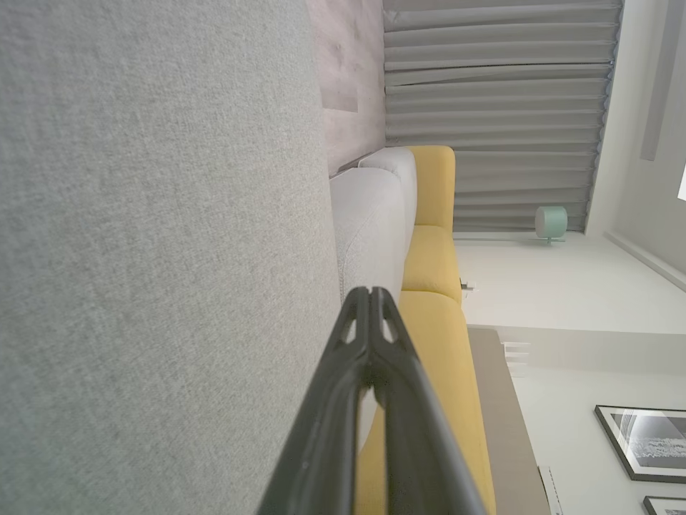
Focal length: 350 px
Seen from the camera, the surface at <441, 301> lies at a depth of 163.1 cm.
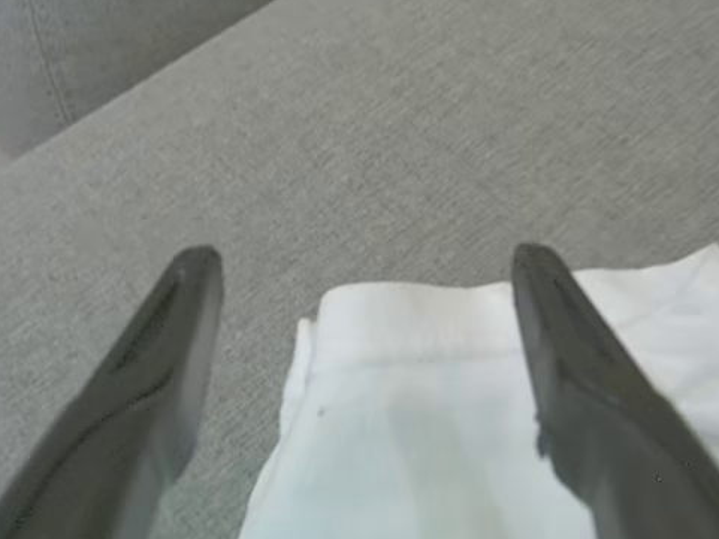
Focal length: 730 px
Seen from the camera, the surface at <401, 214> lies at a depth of 17.8 cm.
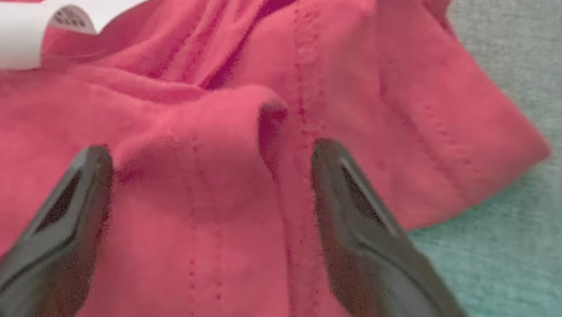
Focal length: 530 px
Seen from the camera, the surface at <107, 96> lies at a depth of 10.4 cm.
